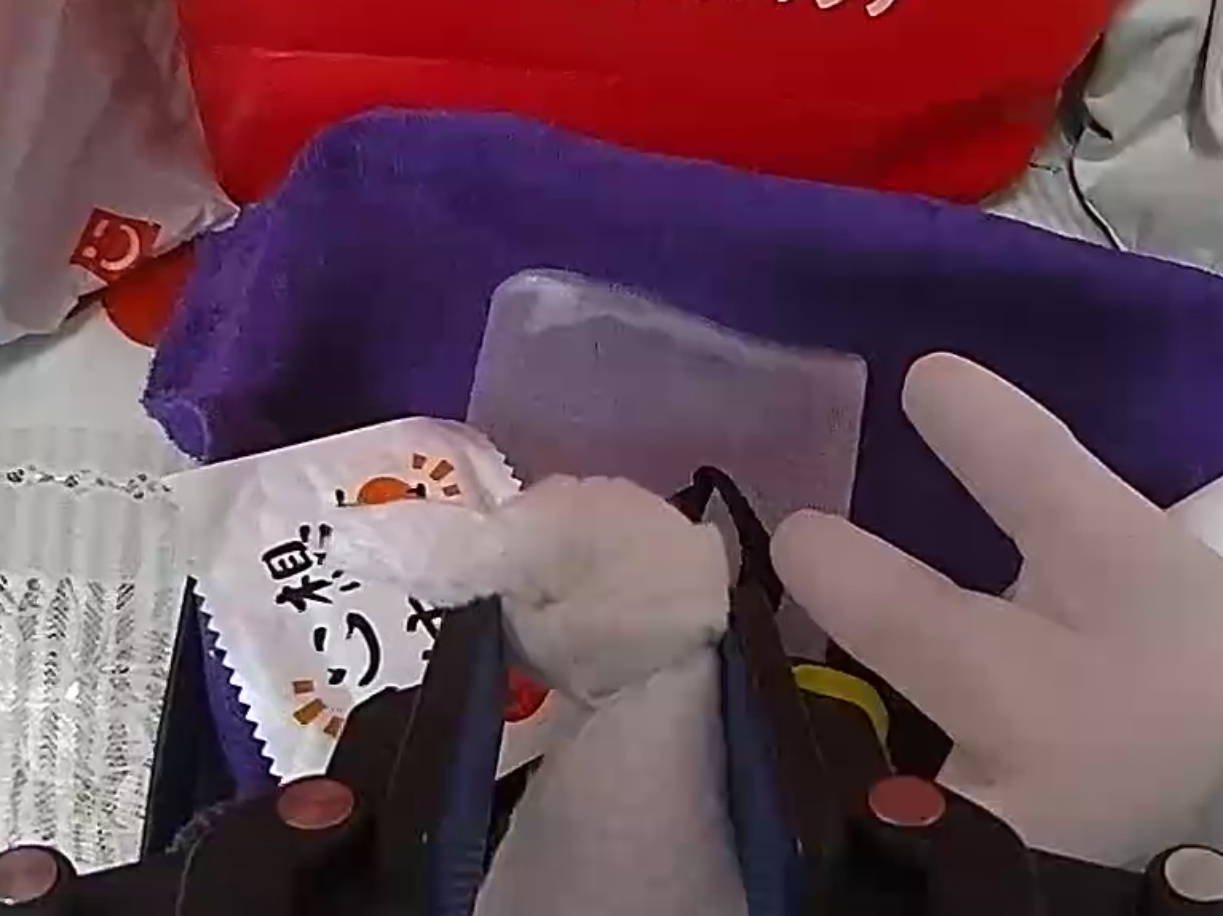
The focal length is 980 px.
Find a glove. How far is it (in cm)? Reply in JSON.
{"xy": [1070, 666], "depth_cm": 12.9}
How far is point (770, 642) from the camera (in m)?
0.106
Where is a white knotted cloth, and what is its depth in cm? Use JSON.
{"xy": [623, 793], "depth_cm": 10.4}
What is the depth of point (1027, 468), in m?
0.147
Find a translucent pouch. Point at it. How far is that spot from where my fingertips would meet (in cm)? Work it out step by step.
Where the fingertips would meet: at (602, 622), depth ≈ 13.1 cm
Translucent pouch: at (671, 394), depth ≈ 22.2 cm
Forward = object depth - fingertip depth = 22.2 - 13.1 = 9.1 cm
Right of the fingertips ≈ 1.5 cm
Down from the fingertips ≈ -2.8 cm
Straight-line distance = sqrt(forward^2 + right^2 + down^2) = sqrt(9.1^2 + 1.5^2 + (-2.8)^2) = 9.6 cm
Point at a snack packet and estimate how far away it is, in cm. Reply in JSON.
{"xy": [336, 586], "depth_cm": 14.9}
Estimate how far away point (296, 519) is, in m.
0.152
